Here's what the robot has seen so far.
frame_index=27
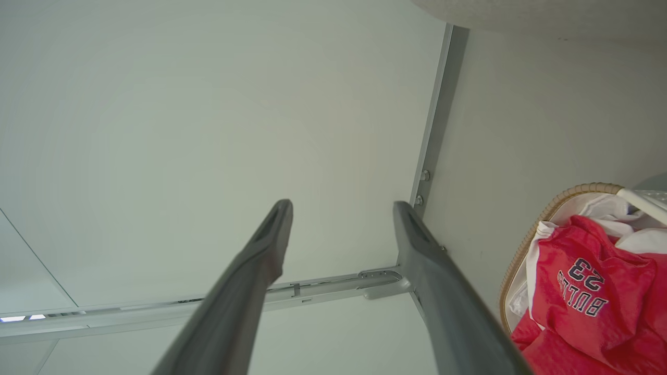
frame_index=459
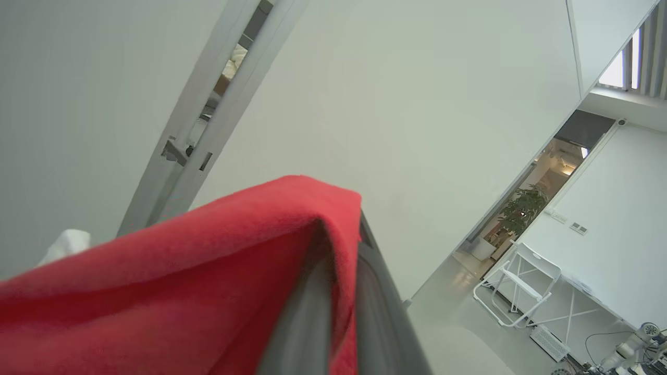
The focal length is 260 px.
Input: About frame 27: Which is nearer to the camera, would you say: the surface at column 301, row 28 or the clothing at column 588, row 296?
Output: clothing at column 588, row 296
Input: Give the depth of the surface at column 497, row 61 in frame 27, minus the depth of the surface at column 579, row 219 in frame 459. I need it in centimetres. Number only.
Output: -184.7
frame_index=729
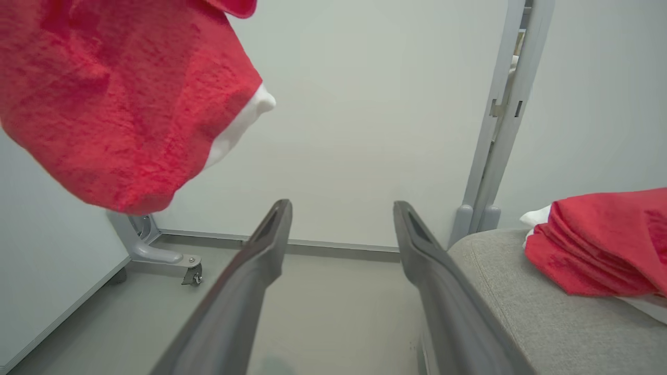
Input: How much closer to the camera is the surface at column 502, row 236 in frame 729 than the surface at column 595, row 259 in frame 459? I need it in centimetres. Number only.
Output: 185.0
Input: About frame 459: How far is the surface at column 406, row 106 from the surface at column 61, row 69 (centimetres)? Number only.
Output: 54.1
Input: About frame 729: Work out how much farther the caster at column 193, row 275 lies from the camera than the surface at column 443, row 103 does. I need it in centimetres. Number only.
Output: 13.4
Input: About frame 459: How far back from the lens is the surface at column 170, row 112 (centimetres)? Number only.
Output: 36.7
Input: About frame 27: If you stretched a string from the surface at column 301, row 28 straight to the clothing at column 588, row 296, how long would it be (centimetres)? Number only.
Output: 61.7
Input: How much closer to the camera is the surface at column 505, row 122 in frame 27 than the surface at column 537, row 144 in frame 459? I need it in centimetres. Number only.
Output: 31.9
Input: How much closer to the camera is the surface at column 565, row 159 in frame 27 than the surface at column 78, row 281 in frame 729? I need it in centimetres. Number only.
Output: 15.2
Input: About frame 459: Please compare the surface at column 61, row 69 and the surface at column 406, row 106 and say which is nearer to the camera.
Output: surface at column 61, row 69
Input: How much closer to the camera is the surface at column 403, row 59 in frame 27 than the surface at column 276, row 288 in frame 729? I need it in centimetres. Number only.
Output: 10.3
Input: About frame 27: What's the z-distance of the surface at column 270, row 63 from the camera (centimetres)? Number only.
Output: 54.4
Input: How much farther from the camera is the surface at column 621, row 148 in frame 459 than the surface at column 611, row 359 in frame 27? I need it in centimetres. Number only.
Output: 212.1
